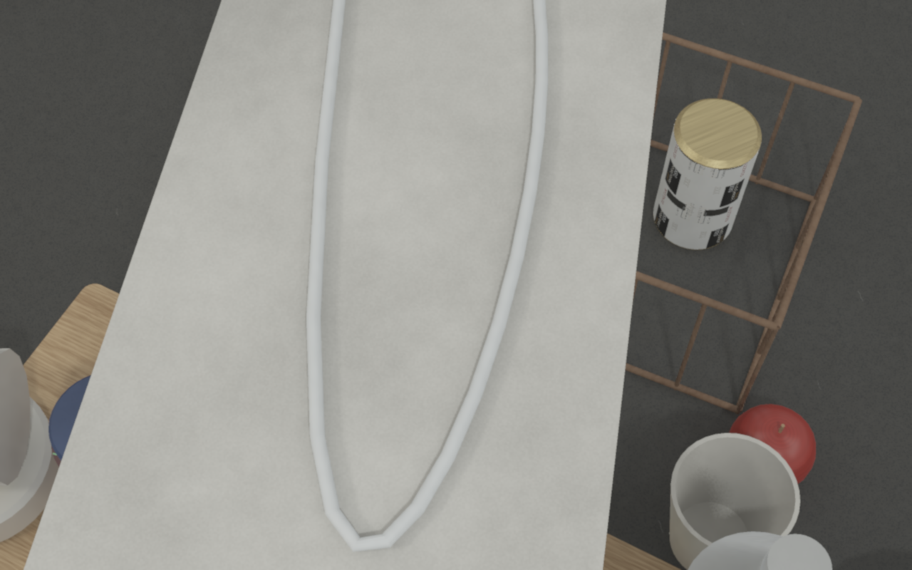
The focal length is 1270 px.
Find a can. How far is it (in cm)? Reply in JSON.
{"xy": [706, 172], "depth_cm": 95.3}
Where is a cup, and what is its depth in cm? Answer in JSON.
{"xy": [729, 493], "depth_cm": 91.8}
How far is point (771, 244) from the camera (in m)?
1.05
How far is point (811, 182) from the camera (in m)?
1.08
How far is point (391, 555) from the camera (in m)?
0.35
